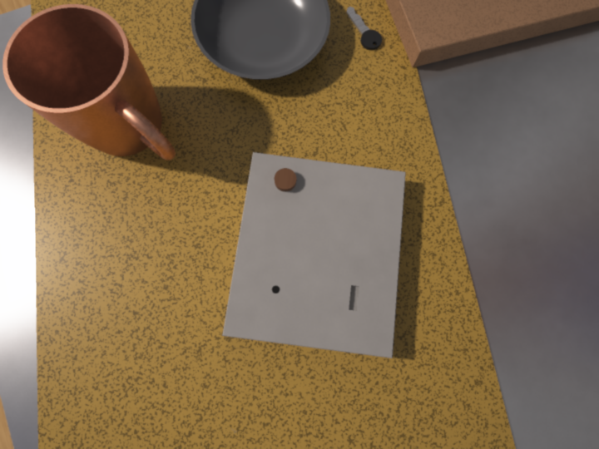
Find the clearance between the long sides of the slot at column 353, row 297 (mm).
6 mm
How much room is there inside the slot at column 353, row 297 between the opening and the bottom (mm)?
4 mm
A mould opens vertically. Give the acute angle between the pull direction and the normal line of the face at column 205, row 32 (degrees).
46°
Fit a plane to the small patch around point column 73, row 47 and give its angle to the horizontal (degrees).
87°
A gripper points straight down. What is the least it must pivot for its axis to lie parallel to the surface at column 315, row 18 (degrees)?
46°
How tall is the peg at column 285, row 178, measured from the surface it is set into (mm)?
7 mm
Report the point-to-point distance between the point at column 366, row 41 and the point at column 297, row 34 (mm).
61 mm
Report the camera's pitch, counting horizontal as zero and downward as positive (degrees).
78°
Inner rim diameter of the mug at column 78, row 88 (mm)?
71 mm
